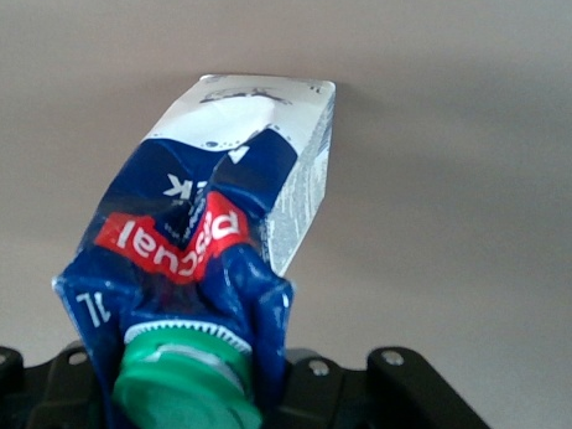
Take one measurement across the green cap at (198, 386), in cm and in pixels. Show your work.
Actual size ≈ 2.8 cm
Endpoints: (114, 386), (250, 386)
Apparent size = 250 − 114 = 136 px
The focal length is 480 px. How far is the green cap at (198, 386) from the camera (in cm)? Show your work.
Depth = focal length × actual size / apparent size = 480 × 2.8 / 136 = 9.9 cm
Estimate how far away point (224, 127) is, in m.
0.162
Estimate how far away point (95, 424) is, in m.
0.089
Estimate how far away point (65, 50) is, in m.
0.286
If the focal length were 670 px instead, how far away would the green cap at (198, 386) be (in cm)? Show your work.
Depth = focal length × actual size / apparent size = 670 × 2.8 / 136 = 13.8 cm
